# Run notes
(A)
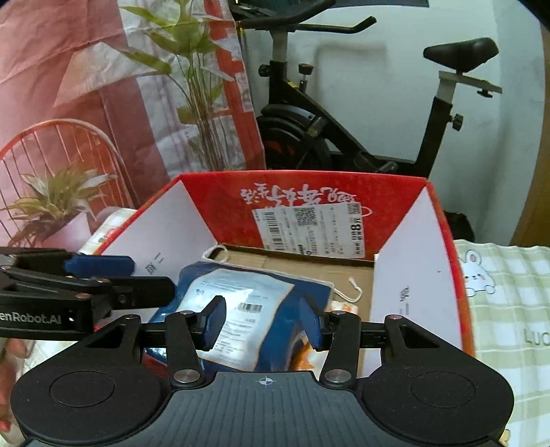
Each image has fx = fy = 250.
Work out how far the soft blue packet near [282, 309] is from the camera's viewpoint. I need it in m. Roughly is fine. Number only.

0.22

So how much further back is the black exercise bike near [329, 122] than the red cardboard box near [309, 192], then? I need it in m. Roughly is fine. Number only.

0.55

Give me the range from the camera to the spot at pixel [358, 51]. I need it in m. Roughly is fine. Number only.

0.79

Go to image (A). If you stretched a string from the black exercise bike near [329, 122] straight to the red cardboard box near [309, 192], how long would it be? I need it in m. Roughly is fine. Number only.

0.69

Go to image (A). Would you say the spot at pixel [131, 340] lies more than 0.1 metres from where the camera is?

no

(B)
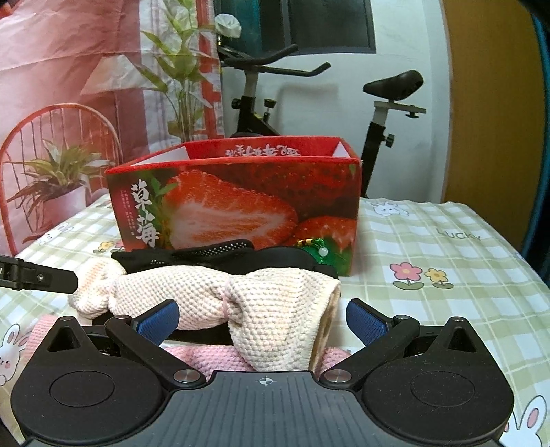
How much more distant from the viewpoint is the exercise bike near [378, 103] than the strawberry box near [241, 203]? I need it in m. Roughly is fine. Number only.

0.53

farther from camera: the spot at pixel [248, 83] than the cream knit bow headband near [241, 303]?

yes

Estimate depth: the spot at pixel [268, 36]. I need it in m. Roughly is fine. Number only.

1.24

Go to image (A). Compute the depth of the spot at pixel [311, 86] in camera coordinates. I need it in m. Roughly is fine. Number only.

1.03

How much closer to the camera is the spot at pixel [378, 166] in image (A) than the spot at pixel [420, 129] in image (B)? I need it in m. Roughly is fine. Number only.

0.33

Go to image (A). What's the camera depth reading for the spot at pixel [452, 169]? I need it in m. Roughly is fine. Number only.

0.83

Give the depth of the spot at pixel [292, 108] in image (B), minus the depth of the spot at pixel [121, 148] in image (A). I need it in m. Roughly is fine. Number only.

0.69

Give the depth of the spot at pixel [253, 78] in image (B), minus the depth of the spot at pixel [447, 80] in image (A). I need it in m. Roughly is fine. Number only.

0.51

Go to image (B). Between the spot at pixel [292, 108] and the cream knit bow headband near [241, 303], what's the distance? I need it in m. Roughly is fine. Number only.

1.32

